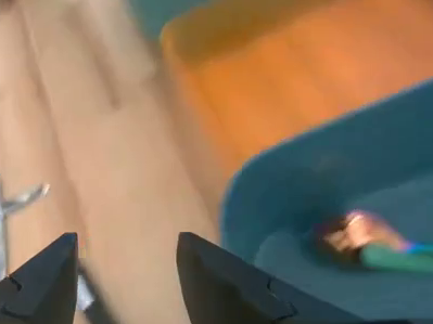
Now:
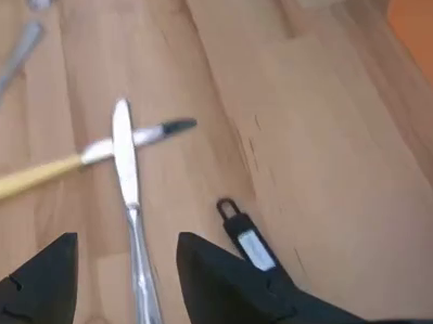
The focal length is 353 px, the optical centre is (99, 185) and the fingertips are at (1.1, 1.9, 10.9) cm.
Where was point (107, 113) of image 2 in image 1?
out of view
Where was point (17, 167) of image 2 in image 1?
out of view
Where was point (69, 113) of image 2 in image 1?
out of view
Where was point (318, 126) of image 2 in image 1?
[135, 184]
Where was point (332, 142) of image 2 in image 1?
[145, 197]
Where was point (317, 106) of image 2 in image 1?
[134, 167]
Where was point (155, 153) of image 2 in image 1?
[18, 219]
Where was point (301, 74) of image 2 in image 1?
[122, 140]
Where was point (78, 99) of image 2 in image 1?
out of view
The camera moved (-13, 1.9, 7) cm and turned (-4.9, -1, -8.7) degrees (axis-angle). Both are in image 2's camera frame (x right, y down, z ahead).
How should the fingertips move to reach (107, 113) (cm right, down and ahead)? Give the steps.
Same point in image 1: out of view, so can't triangulate
Depth ≈ 33.6 cm
Right of the camera = (x − centre x) × depth ÷ focal length = (107 − 99) × 33.6 ÷ 353 = 0.8 cm
Down from the camera = (y − centre y) × depth ÷ focal length = (113 − 185) × 33.6 ÷ 353 = -6.9 cm
Offset = (right, down, depth) − fingertips = (0.8, -6.9, 33.6) − (1.1, 1.9, 10.9) = (-0.3, -8.8, 22.7) cm
Between the fingers? no
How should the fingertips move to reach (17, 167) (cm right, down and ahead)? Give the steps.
Same point in image 1: out of view, so can't triangulate
Depth ≈ 34.4 cm
Right of the camera = (x − centre x) × depth ÷ focal length = (17 − 99) × 34.4 ÷ 353 = -8.0 cm
Down from the camera = (y − centre y) × depth ÷ focal length = (167 − 185) × 34.4 ÷ 353 = -1.8 cm
Offset = (right, down, depth) − fingertips = (-8.0, -1.8, 34.4) − (1.1, 1.9, 10.9) = (-9.1, -3.7, 23.5) cm
Between the fingers? no
